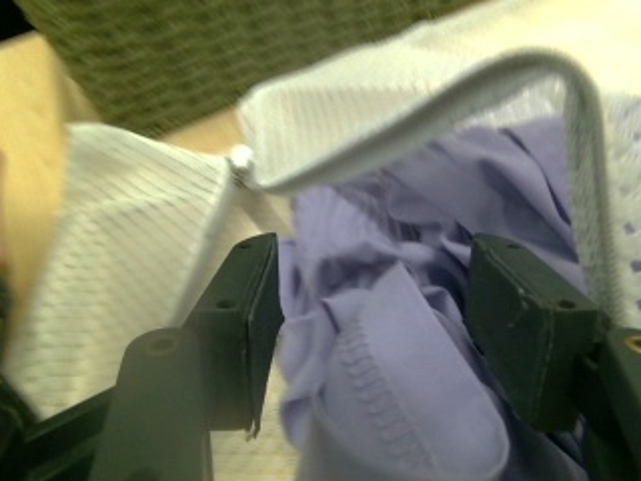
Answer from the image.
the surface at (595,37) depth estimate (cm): 27.9
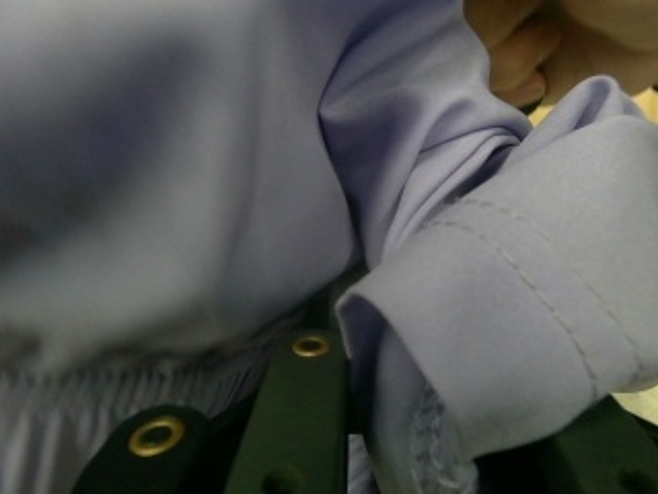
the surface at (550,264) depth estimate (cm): 6.3
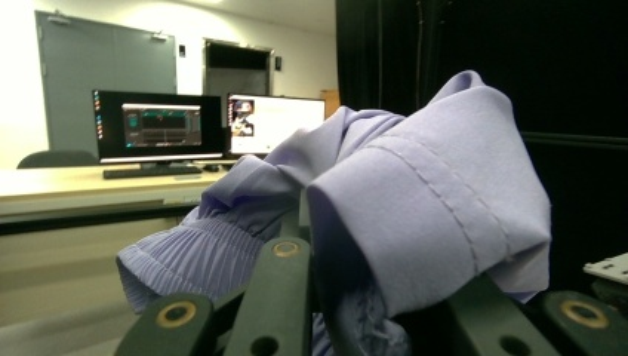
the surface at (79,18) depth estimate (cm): 329.3
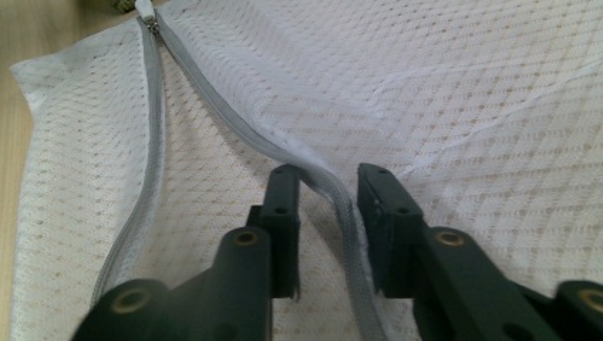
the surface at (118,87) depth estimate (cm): 17.6
